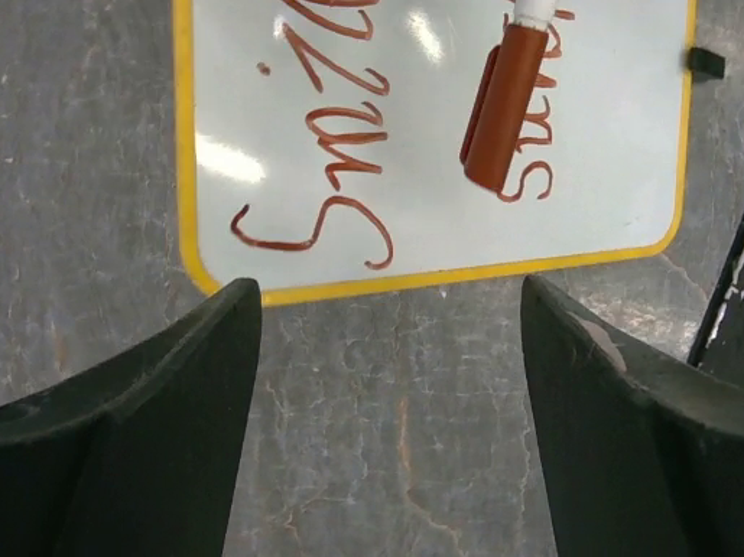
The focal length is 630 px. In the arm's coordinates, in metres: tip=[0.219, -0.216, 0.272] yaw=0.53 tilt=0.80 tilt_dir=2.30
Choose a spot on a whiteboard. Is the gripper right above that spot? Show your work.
Whiteboard: at (627, 153)
Going straight down, the gripper lands at: (452, 223)
Offset right in the picture ≈ 0.085 m
Offset up in the picture ≈ 0.030 m
Picture right, in the arm's axes = (cos(yaw), sin(yaw)) = (cos(0.53), sin(0.53)) = (0.863, 0.506)
Picture up, in the arm's axes = (-sin(yaw), cos(yaw)) = (-0.506, 0.863)
Move = offset right × picture right + offset up × picture up = 0.085 × (0.863, 0.506) + 0.030 × (-0.506, 0.863) = (0.058, 0.069) m
New position = tip + move = (0.219, -0.216) + (0.058, 0.069) = (0.277, -0.147) m
Distance to move = √(0.058² + 0.069²) = 0.090 m
Lined up (within 0.02 m)? 0.090 ≥ 0.02, so no
